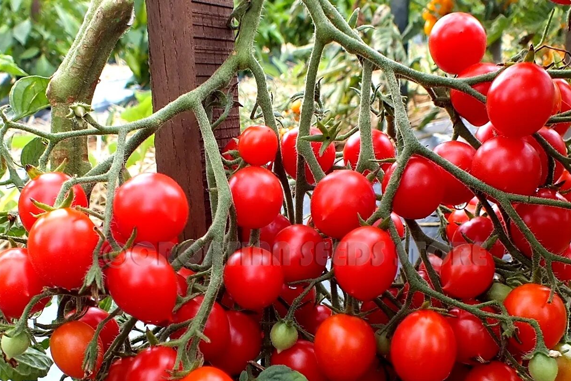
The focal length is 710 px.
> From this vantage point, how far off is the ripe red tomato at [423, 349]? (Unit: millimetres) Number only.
313
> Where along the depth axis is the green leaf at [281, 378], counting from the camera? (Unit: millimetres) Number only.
313
